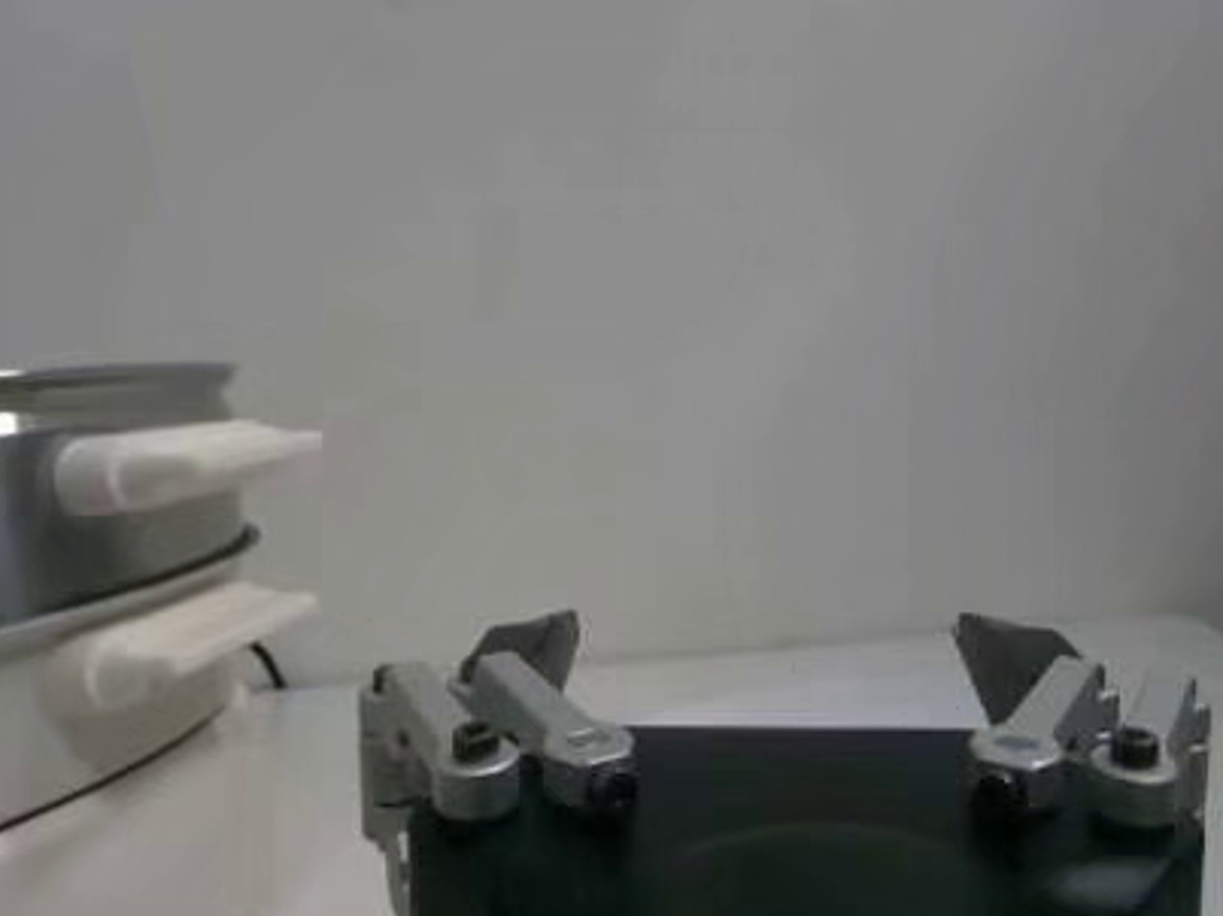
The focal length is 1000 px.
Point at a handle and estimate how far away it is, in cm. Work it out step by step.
Location: (144, 468)
Endpoints: (56, 480), (316, 450)
Size in the image = sqrt((316 - 56)^2 + (480 - 450)^2) = 262 px
Real size: about 8.4 cm
Depth = focal length * real size / size in the image = 1000 * 8.4 / 262 = 32.1 cm
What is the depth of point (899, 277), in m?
0.674
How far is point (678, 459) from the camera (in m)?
0.684
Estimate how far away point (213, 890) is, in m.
0.352
